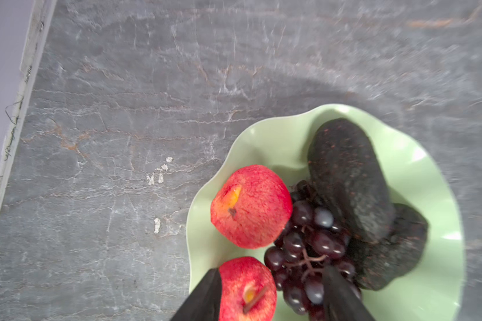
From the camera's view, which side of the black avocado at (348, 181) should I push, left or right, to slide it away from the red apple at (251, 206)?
left

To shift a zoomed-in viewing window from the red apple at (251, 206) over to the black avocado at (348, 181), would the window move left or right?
right

